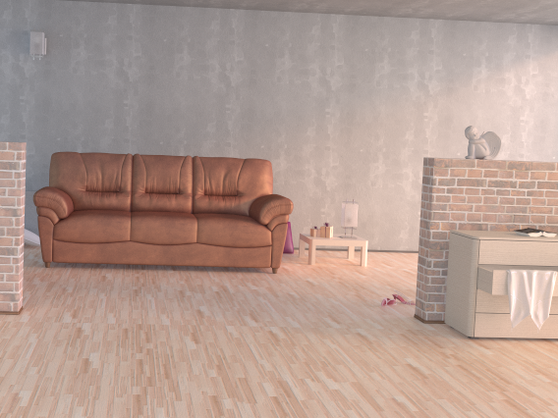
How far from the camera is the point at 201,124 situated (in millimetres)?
8969

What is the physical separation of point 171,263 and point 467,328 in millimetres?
2856

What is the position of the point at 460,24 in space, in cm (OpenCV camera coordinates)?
(189, -195, 934)

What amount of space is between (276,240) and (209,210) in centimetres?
81

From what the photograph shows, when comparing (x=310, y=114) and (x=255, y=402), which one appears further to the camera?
(x=310, y=114)

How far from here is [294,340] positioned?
4.96 meters

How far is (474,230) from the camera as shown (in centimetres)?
568

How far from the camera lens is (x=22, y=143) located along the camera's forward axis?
5163 millimetres

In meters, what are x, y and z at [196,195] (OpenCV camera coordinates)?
(-0.75, -0.12, 7.93)

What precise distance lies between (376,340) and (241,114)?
4421mm

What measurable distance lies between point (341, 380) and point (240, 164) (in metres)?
4.17

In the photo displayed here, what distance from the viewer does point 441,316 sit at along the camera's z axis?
18.7ft

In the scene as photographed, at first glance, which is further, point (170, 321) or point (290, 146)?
point (290, 146)

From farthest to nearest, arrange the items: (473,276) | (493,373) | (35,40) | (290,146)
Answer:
(290,146) > (35,40) > (473,276) > (493,373)

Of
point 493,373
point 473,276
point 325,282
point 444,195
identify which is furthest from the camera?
point 325,282

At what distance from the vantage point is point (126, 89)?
8811mm

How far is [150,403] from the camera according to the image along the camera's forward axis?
3636 mm

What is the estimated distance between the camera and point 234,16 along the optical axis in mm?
8935

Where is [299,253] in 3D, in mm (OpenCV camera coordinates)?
(193, 439, 8604)

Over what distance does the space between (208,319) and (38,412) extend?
2.07 meters

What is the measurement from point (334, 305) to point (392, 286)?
113 cm

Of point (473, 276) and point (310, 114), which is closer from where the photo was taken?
point (473, 276)

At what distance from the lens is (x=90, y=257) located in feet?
23.5
